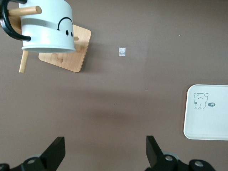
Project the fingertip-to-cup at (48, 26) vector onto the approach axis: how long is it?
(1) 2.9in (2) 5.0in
1
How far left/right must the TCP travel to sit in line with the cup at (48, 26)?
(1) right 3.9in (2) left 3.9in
2
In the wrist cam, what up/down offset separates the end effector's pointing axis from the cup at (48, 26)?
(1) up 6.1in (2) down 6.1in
1
